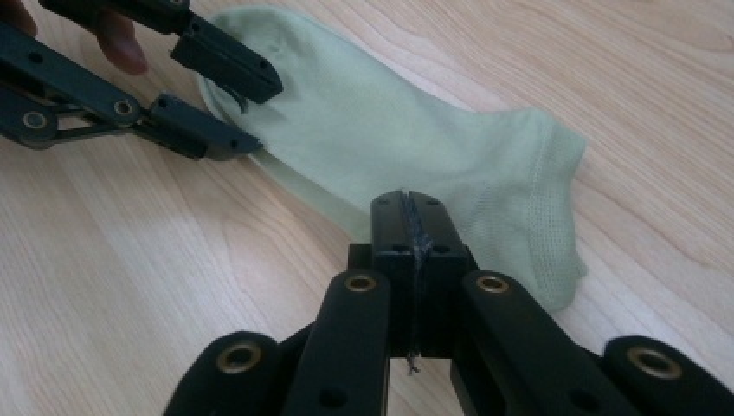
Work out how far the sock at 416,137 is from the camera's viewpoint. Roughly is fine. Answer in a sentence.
It's 0.16 metres away.
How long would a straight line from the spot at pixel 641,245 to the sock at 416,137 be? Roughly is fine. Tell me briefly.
Looks like 0.10 metres.
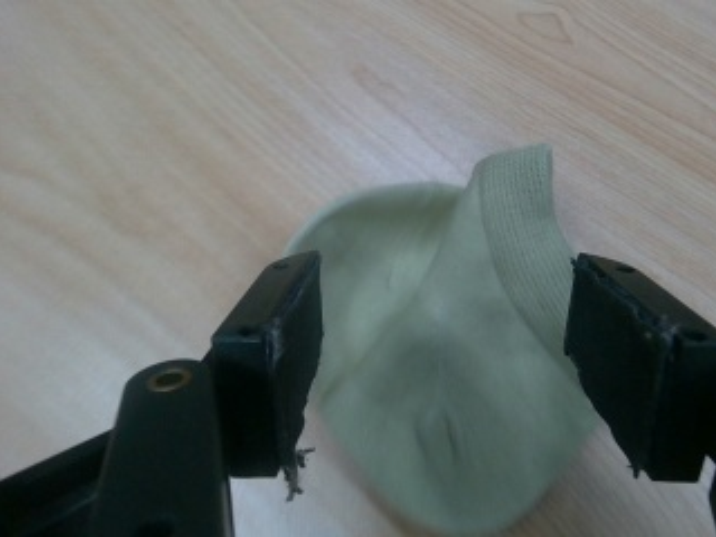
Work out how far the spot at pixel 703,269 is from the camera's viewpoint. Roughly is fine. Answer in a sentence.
It's 0.13 metres away.
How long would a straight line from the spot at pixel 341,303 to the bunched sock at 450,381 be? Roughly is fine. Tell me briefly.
Looks like 0.04 metres.
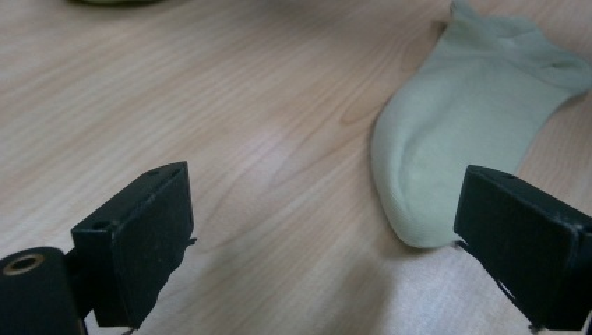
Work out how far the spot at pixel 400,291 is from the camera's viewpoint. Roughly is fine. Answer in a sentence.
It's 0.11 metres away.
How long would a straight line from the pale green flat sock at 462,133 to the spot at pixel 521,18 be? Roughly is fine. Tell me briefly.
Looks like 0.12 metres.
